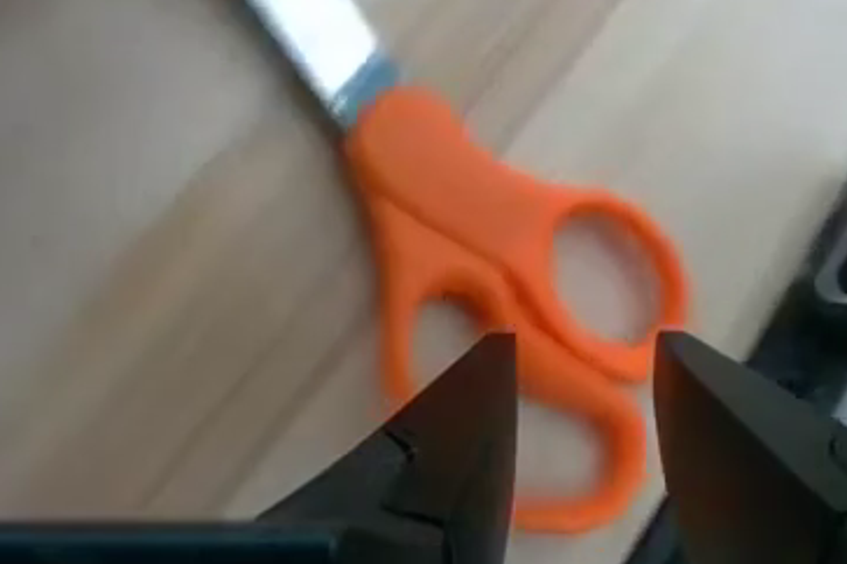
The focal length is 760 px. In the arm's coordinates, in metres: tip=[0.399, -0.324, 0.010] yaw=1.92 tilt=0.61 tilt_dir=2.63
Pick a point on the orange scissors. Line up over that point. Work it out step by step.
Orange scissors: at (495, 278)
Spot straight below the gripper: (537, 347)
Error right in the picture ≈ -0.008 m
Error up in the picture ≈ 0.011 m
Picture right, in the arm's axes = (cos(yaw), sin(yaw)) = (cos(1.92), sin(1.92)) = (-0.342, 0.940)
Picture up, in the arm's axes = (-sin(yaw), cos(yaw)) = (-0.940, -0.342)
Move = error right · picture right + error up · picture up = -0.008 · (-0.342, 0.940) + 0.011 · (-0.940, -0.342) = (-0.008, -0.011) m
Goal = tip + move = (0.399, -0.324) + (-0.008, -0.011) = (0.391, -0.335) m
Length of the move = √((-0.008)² + (-0.011)²) = 0.014 m
Lined up before moving (within 0.02 m)? 0.014 < 0.02, so yes
